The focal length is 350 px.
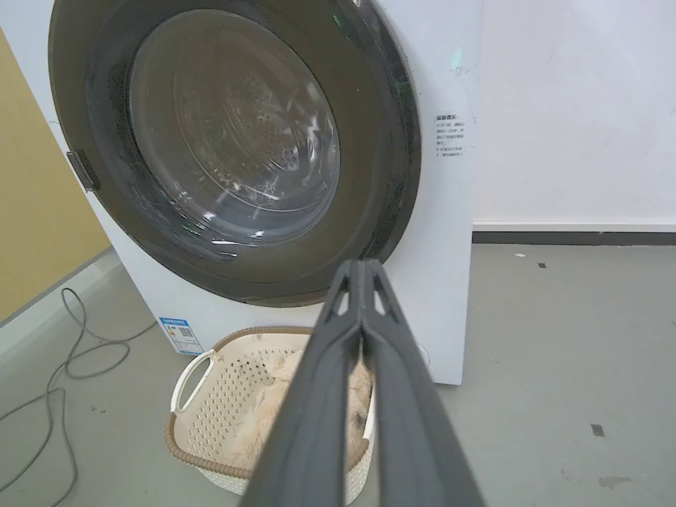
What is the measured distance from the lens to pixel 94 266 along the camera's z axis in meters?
1.153

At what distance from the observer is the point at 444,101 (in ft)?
1.150

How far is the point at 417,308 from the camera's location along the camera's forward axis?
1.705 feet

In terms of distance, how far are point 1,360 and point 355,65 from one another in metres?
1.170

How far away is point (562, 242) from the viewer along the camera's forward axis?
903 millimetres

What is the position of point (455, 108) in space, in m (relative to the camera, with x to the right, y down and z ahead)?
(0.122, -0.151, 0.351)

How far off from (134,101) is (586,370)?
2.839 ft

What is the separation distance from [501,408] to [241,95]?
2.104 feet

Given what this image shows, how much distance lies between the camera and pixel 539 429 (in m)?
0.540

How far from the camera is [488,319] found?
75.4 centimetres

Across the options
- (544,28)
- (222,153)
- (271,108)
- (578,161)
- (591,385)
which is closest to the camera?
(271,108)

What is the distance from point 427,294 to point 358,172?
214mm

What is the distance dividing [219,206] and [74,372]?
2.068ft

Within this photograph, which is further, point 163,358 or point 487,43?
point 163,358

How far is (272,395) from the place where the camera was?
1.824ft

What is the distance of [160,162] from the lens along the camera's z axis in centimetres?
52.1

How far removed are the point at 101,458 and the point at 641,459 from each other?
0.902m

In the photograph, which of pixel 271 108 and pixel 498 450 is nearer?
pixel 271 108

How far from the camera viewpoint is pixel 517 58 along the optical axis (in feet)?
2.355

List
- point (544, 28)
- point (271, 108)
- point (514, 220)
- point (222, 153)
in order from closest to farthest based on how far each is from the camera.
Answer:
1. point (271, 108)
2. point (222, 153)
3. point (544, 28)
4. point (514, 220)

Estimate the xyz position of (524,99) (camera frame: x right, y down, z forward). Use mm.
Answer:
(426, -351, 754)

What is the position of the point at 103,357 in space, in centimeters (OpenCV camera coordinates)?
(-57.6, 25.6, 85.8)

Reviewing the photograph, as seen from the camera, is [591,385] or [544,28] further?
[544,28]
